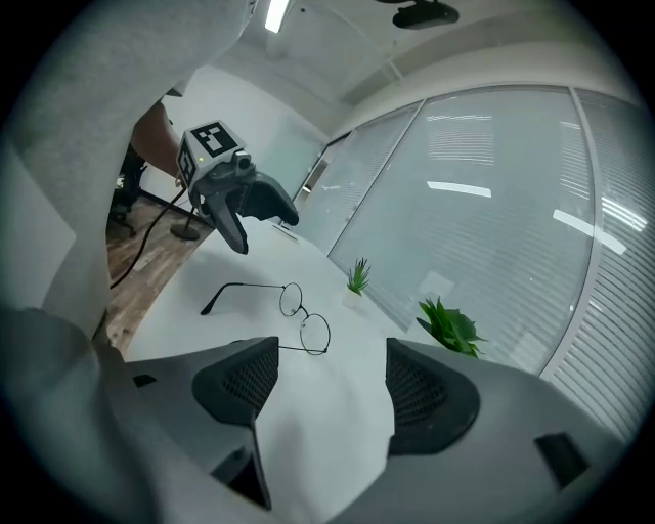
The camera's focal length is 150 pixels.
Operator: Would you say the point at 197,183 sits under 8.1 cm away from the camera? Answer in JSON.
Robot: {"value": false}
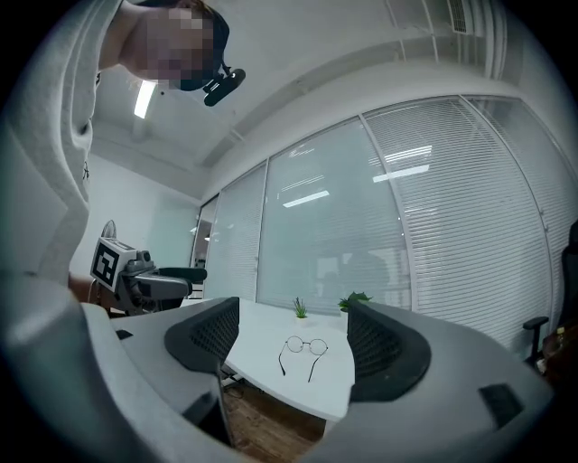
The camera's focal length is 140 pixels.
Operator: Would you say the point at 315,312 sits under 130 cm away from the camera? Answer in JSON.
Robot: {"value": true}
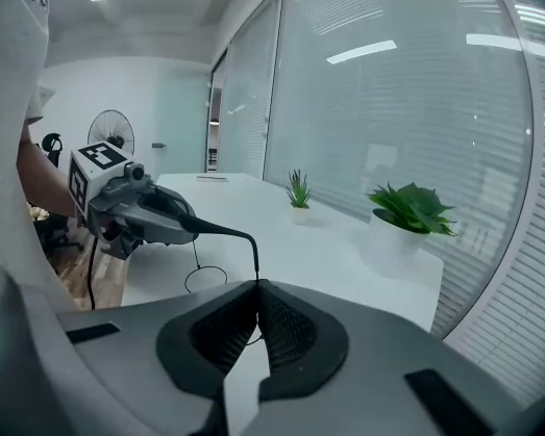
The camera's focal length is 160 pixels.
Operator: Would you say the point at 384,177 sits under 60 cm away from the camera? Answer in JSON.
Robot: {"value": true}
